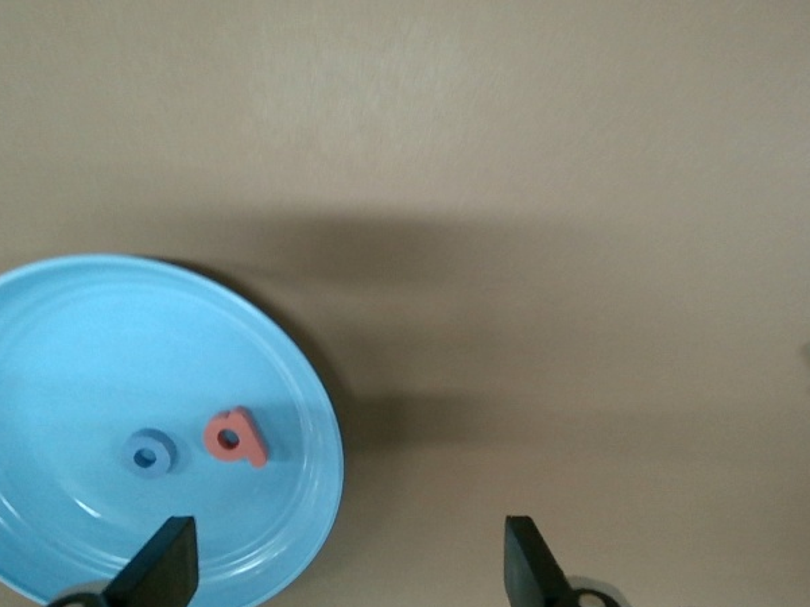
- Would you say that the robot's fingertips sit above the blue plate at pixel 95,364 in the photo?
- No.
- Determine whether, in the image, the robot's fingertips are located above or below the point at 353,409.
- The robot's fingertips appear below the point at 353,409 in the image.
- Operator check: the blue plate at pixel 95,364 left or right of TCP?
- My answer: left.
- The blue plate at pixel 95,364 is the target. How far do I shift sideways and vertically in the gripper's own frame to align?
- You'd move 12.8 centimeters left and 3.8 centimeters up.
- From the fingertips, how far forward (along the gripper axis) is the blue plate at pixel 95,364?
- 8.6 centimeters forward.
